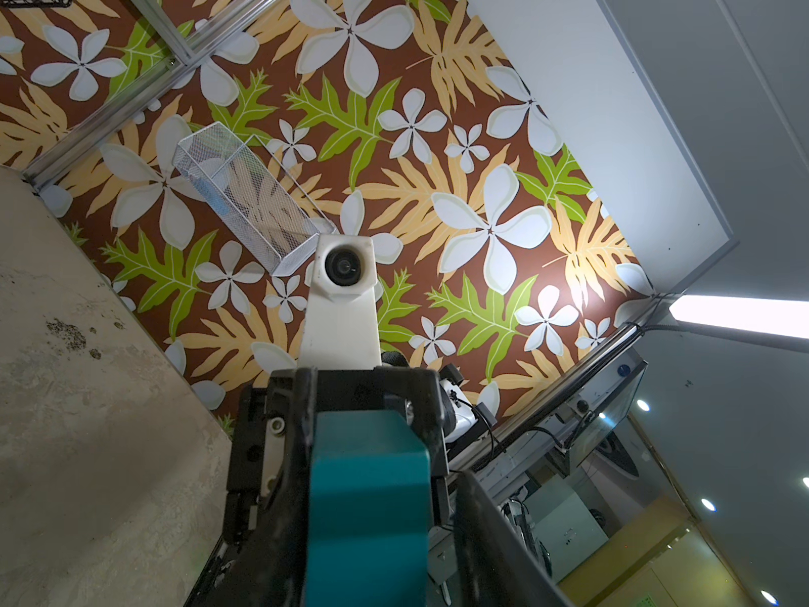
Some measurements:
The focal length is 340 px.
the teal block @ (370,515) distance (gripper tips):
1.2 cm
